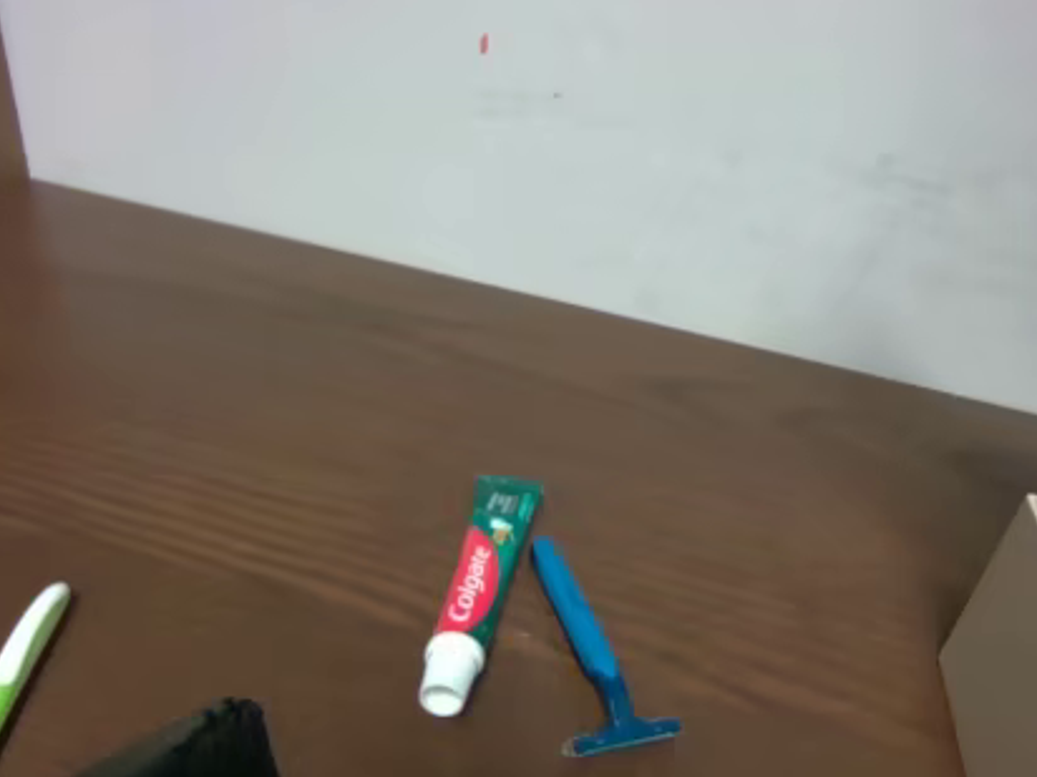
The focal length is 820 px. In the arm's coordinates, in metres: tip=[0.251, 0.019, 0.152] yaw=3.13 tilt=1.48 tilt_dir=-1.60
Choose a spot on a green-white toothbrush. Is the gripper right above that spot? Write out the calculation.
Green-white toothbrush: at (39, 622)
Where the gripper would land: below the image
Offset right in the image ≈ -0.181 m
Offset up in the image ≈ 0.143 m
Image right, in the arm's axes = (cos(yaw), sin(yaw)) = (cos(3.13), sin(3.13)) = (-1.000, 0.012)
Image up, in the arm's axes = (-sin(yaw), cos(yaw)) = (-0.012, -1.000)
Move = offset right × image right + offset up × image up = -0.181 × (-1.000, 0.012) + 0.143 × (-0.012, -1.000) = (0.179, -0.145) m
Target = tip + move = (0.251, 0.019) + (0.179, -0.145) = (0.430, -0.126) m
Distance to move = √(0.179² + (-0.145)²) = 0.230 m
Lined up (within 0.02 m)? 0.230 ≥ 0.02, so no
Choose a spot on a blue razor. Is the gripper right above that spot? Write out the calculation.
Blue razor: at (630, 730)
Where the gripper would land: below the image
Offset right in the image ≈ 0.029 m
Offset up in the image ≈ 0.133 m
Image right, in the arm's axes = (cos(yaw), sin(yaw)) = (cos(3.13), sin(3.13)) = (-1.000, 0.012)
Image up, in the arm's axes = (-sin(yaw), cos(yaw)) = (-0.012, -1.000)
Move = offset right × image right + offset up × image up = 0.029 × (-1.000, 0.012) + 0.133 × (-0.012, -1.000) = (-0.031, -0.133) m
Target = tip + move = (0.251, 0.019) + (-0.031, -0.133) = (0.220, -0.114) m
Distance to move = √((-0.031)² + (-0.133)²) = 0.137 m
Lined up (within 0.02 m)? 0.137 ≥ 0.02, so no
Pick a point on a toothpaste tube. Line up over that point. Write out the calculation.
Toothpaste tube: at (509, 496)
Where the gripper would land: below the image
Offset right in the image ≈ -0.033 m
Offset up in the image ≈ 0.255 m
Image right, in the arm's axes = (cos(yaw), sin(yaw)) = (cos(3.13), sin(3.13)) = (-1.000, 0.012)
Image up, in the arm's axes = (-sin(yaw), cos(yaw)) = (-0.012, -1.000)
Move = offset right × image right + offset up × image up = -0.033 × (-1.000, 0.012) + 0.255 × (-0.012, -1.000) = (0.030, -0.255) m
Target = tip + move = (0.251, 0.019) + (0.030, -0.255) = (0.281, -0.236) m
Distance to move = √(0.030² + (-0.255)²) = 0.257 m
Already lined up (within 0.02 m)? 0.257 ≥ 0.02, so no
